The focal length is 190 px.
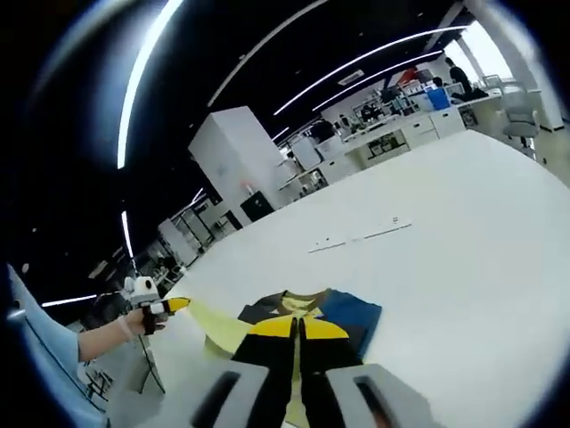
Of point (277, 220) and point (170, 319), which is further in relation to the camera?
point (277, 220)

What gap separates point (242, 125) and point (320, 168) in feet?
5.440

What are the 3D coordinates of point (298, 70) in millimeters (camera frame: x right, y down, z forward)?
(83, -3260, 2872)

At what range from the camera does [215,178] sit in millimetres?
3080

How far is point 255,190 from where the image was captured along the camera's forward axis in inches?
112.09

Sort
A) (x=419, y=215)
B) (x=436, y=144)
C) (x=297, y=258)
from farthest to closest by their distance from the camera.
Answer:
(x=436, y=144) → (x=297, y=258) → (x=419, y=215)

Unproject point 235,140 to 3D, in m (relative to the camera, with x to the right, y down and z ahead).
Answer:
(-0.927, -1.383, 2.614)

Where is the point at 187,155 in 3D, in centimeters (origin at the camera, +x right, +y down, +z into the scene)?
(-226.4, -154.5, 328.9)

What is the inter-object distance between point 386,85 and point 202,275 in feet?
22.701

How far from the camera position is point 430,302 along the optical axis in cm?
19.0

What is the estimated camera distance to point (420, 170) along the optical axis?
1.701 ft

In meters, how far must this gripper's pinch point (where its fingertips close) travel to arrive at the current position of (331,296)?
0.209

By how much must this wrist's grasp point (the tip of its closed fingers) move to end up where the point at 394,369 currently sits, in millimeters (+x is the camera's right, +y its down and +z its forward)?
(104, 107, 20)

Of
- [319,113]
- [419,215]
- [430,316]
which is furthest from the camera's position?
[319,113]

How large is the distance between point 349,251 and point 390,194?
251 mm

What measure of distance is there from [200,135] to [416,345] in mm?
3534

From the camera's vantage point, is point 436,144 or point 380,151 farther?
point 380,151

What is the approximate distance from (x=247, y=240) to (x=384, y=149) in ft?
13.829

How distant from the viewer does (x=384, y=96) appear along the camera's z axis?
3948mm

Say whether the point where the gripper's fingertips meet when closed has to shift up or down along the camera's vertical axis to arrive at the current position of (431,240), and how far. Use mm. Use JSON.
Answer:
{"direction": "up", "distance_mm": 34}

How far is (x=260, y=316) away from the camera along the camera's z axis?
37.9cm

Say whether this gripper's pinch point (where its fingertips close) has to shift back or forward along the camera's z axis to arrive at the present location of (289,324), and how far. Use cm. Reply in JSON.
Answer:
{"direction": "back", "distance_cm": 3.1}

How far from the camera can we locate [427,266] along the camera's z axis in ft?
0.790

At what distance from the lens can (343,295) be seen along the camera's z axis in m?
0.303

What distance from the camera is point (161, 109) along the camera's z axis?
175.0 cm

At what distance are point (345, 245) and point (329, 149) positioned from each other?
2.021 m

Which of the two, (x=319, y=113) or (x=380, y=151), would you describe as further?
(x=319, y=113)
